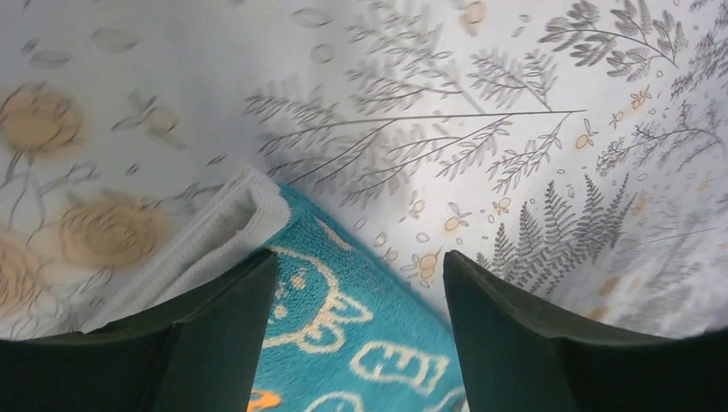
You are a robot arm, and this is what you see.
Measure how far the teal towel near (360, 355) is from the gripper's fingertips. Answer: 7.1 cm
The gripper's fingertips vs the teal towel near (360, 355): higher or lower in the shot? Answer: higher
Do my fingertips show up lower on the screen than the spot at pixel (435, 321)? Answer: no
